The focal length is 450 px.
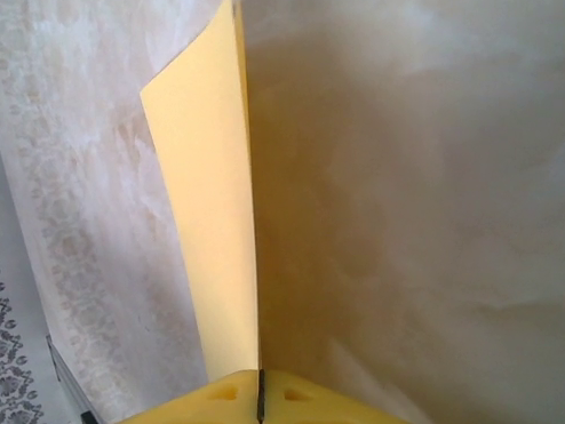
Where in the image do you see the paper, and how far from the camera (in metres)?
(215, 173), 0.126 metres

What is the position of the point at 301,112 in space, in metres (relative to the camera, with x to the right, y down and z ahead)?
(0.004, -0.021, 0.097)

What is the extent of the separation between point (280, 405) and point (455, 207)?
43 mm

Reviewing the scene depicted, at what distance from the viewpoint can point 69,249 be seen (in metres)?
0.34

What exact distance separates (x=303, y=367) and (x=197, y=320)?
6.4 centimetres

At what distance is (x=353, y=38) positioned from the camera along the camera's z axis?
0.267 feet

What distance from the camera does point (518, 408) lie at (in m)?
0.07

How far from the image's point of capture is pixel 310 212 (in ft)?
0.34

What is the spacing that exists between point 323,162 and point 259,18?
0.116 ft

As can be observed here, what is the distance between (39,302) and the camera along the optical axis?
64.3cm

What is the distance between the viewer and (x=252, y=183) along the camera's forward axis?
4.66 inches

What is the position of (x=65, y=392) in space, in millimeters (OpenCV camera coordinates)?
(-311, 260, 621)

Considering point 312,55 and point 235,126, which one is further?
point 235,126

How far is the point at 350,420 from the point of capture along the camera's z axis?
0.228 ft

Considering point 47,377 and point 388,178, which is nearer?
point 388,178

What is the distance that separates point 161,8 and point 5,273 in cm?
61.2

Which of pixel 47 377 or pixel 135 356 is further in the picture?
pixel 47 377

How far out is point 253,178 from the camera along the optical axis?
117 mm
